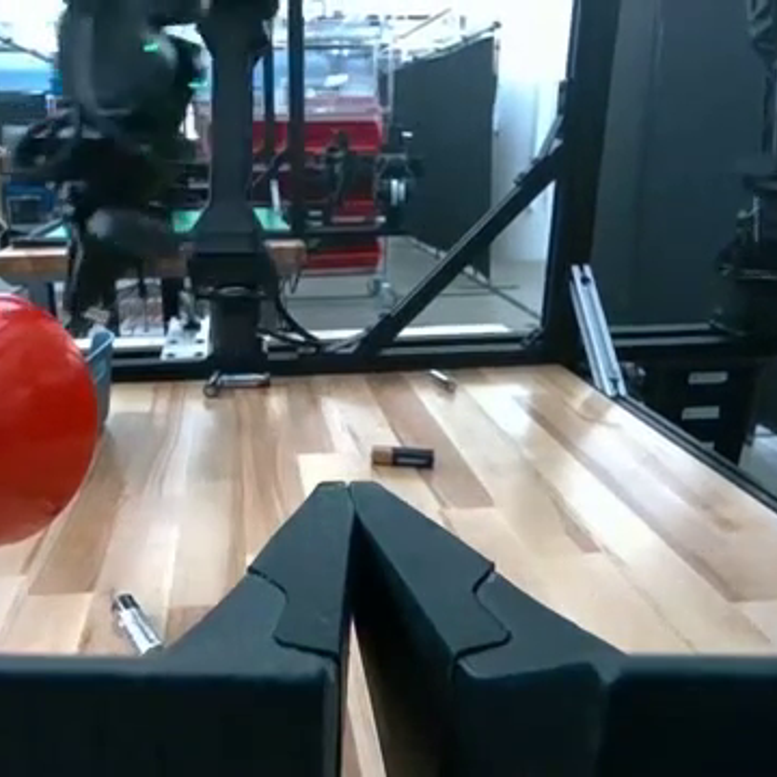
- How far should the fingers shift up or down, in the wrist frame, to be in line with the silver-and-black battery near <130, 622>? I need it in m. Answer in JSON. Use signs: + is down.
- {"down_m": 0.181}
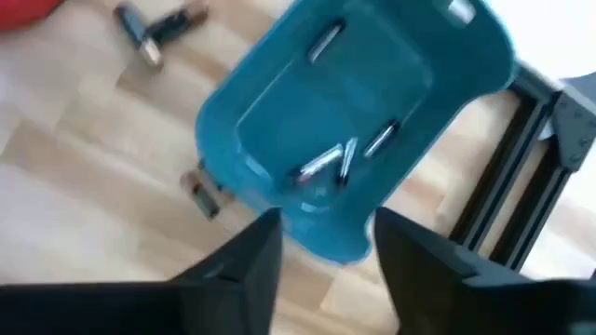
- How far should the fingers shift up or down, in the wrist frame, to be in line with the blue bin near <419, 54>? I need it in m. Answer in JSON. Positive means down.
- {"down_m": -0.057}
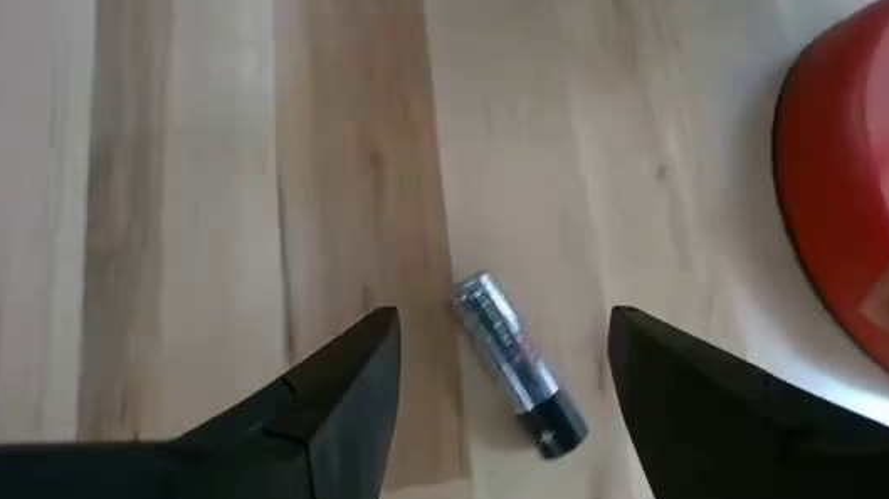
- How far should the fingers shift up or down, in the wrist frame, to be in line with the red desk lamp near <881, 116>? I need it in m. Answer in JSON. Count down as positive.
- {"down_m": -0.032}
